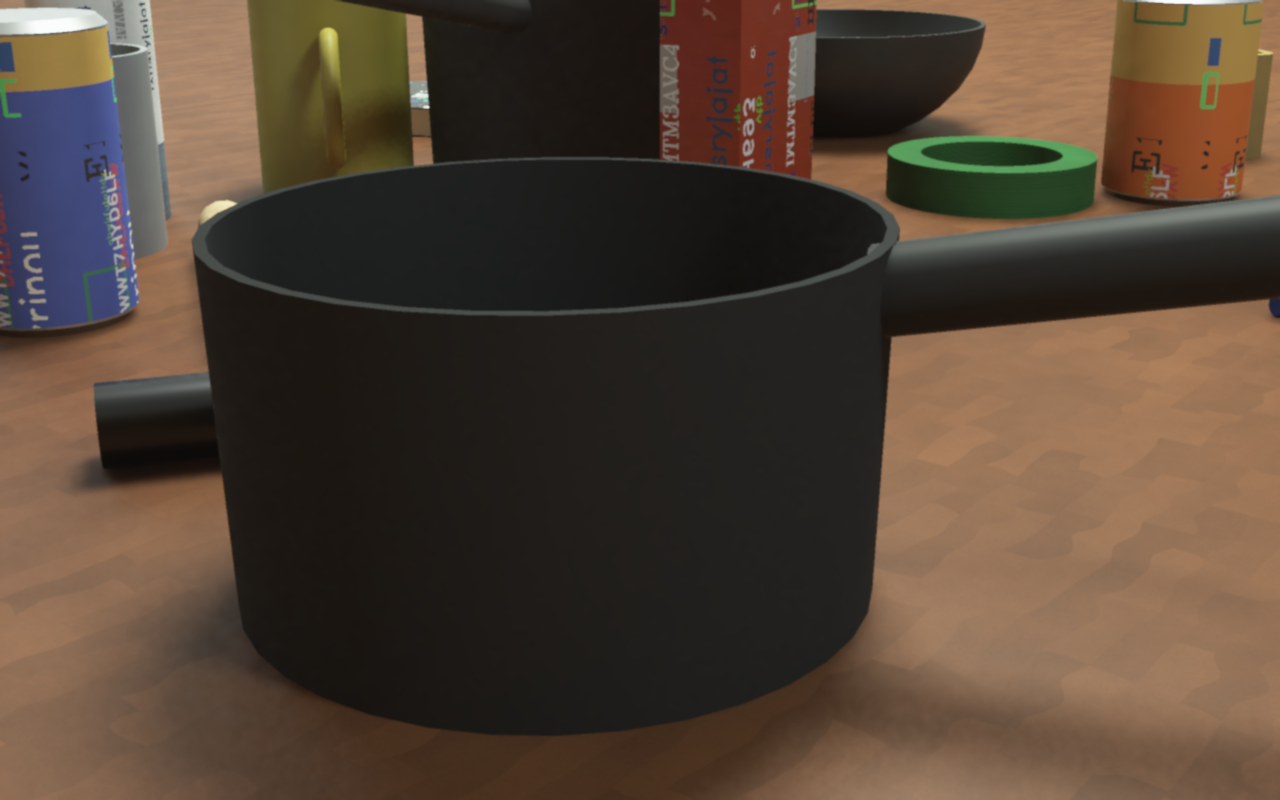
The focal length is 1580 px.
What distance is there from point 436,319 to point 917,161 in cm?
57.5

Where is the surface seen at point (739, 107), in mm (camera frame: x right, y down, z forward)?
(45, -132, 712)

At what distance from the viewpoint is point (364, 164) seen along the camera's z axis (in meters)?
0.867

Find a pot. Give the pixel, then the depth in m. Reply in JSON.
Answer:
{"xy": [602, 437], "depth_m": 0.319}

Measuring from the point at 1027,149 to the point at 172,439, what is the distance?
0.564 m

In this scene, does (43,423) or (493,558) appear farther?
(43,423)

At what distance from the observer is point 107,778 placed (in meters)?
0.327

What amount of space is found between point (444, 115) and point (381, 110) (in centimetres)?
3.4

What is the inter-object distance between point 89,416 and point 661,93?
0.311m

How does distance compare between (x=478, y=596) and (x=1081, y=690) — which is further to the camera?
(x=1081, y=690)

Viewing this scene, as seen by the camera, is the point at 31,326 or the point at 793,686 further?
the point at 31,326

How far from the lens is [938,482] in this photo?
47.8 centimetres

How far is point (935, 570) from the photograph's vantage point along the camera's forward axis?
1.376 feet

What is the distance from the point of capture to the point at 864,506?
1.227 feet

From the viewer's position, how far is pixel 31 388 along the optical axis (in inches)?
22.34

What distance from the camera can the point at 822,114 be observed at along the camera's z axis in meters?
1.022

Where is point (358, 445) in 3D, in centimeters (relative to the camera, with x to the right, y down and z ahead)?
(-5.8, 0.9, 32.7)

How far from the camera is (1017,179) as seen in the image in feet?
2.666
